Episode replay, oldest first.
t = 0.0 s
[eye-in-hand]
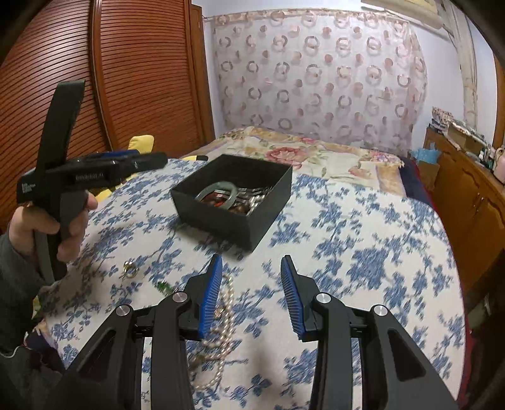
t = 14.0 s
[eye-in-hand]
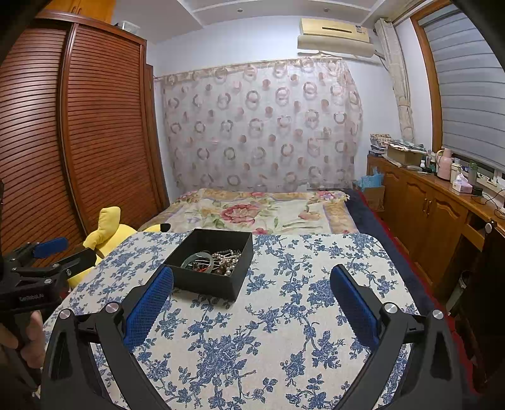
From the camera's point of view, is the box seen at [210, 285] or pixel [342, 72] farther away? pixel [342, 72]
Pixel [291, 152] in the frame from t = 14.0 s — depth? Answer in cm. 205.3
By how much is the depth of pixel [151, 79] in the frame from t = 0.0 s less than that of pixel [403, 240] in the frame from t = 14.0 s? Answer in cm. 46.8
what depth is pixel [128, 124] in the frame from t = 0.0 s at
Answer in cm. 77.5
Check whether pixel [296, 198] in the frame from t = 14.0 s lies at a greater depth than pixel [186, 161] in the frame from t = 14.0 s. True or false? False
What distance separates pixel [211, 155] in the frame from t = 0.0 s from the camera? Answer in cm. 108.2
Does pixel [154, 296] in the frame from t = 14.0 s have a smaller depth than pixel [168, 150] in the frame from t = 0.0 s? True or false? True
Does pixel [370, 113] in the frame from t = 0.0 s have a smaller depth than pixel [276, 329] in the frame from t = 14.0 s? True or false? False
